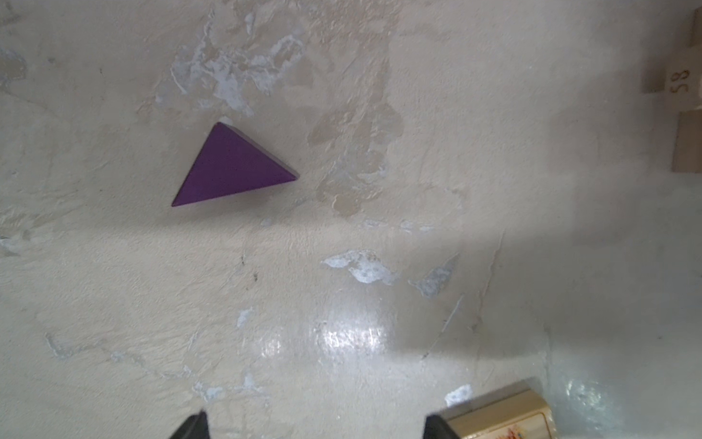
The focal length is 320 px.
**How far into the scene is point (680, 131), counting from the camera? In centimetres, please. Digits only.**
18.4

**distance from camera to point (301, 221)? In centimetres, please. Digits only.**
17.1

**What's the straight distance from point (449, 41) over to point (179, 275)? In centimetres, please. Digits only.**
18.1

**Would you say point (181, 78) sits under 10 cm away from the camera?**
no

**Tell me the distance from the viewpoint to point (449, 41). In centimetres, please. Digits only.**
16.6

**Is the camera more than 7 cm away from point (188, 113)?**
yes

